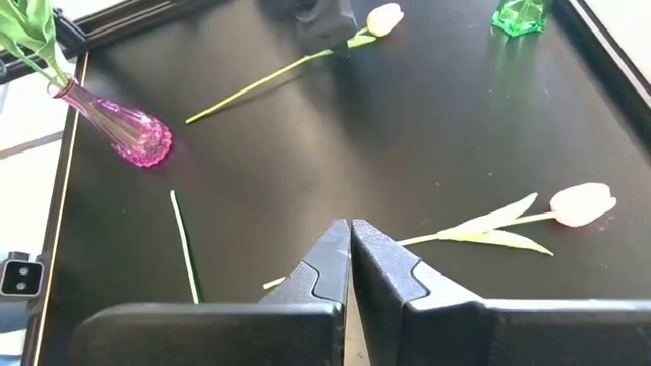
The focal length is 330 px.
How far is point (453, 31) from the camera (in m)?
0.425
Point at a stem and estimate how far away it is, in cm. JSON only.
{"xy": [286, 69], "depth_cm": 47.1}
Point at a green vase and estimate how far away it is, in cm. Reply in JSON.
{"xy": [519, 19], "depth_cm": 38.5}
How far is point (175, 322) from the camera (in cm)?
3.4
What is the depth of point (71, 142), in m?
0.527
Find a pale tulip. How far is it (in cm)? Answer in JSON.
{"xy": [582, 202], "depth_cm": 30.1}
